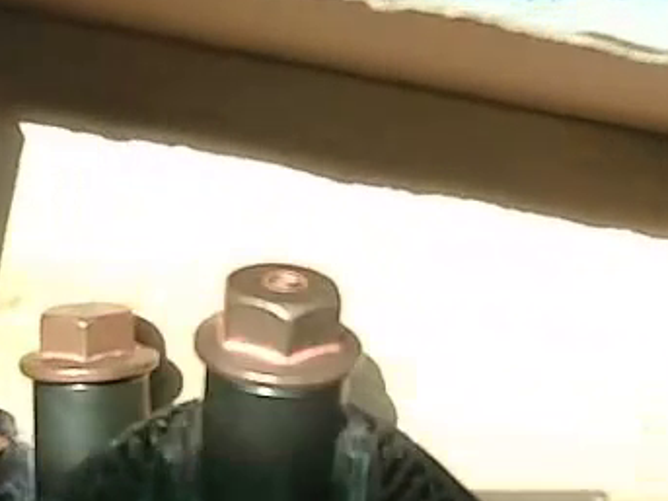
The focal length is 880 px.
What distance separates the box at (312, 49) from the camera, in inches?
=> roughly 5.3 inches
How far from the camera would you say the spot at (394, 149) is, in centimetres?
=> roughly 15.2 centimetres
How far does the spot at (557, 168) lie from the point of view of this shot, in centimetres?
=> roughly 15.5 centimetres
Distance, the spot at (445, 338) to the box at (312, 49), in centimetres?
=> roughly 5.5 centimetres
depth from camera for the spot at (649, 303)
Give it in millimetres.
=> roughly 157 millimetres
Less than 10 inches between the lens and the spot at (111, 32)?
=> yes
